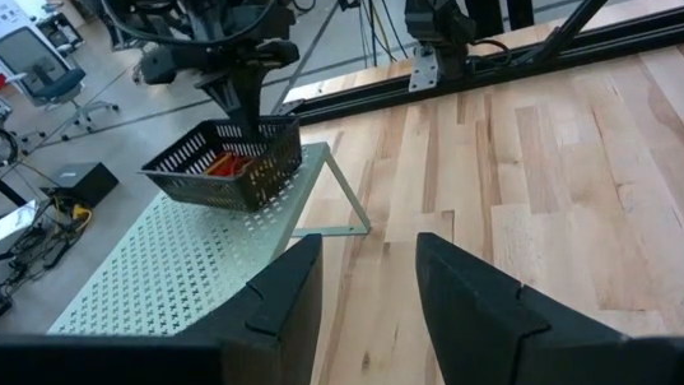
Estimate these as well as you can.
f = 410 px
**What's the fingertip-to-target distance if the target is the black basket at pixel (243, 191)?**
12.0 in

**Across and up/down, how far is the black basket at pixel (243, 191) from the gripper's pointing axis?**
left: 3.9 in, down: 3.7 in

